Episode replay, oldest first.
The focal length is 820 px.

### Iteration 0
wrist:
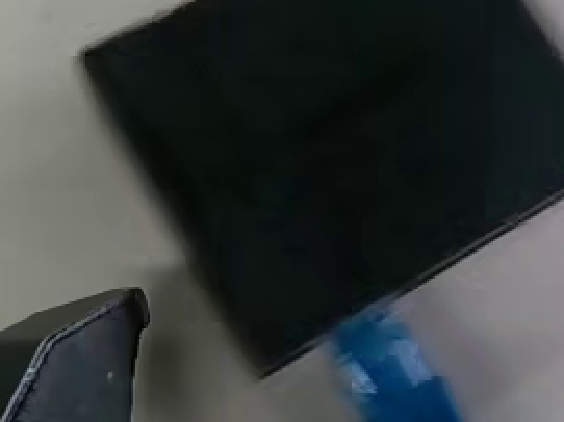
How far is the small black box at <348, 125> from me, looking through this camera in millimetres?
104
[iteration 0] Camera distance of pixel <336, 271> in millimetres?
97

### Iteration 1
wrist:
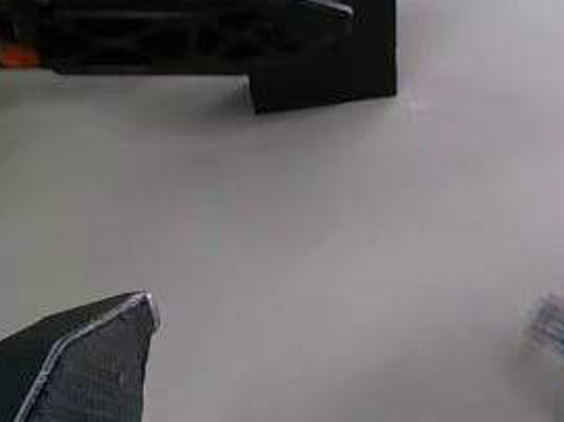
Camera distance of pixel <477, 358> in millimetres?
169
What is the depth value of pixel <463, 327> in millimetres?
175
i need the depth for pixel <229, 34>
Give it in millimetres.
208
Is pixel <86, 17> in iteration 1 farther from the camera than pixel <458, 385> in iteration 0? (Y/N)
Y
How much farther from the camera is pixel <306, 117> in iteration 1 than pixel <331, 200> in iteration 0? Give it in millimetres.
133
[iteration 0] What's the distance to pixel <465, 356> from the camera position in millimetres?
108
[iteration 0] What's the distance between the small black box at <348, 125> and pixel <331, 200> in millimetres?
10
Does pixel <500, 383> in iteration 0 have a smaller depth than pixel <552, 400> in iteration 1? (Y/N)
Y
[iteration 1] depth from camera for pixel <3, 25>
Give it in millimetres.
212
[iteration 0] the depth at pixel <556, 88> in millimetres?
106
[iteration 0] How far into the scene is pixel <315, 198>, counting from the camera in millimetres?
100
